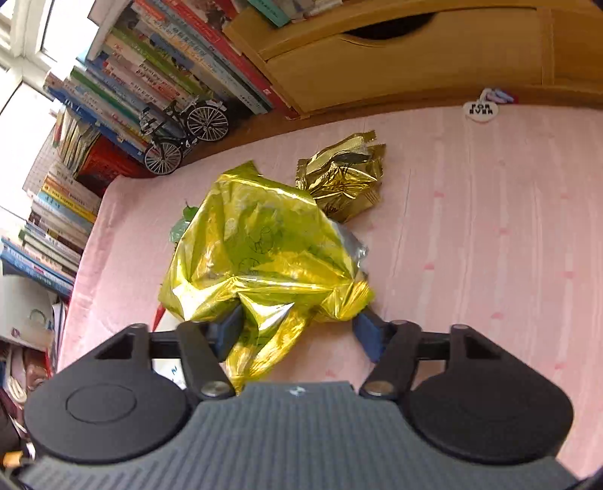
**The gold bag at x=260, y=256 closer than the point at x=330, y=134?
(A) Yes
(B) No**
(A)

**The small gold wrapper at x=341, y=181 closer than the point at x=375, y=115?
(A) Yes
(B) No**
(A)

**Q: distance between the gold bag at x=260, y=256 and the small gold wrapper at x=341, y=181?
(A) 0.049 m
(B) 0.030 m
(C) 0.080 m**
(C)

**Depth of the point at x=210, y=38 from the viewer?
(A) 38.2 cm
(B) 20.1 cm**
(B)

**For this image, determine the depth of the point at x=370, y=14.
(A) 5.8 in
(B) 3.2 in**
(A)

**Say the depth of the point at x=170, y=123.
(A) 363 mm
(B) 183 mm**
(A)

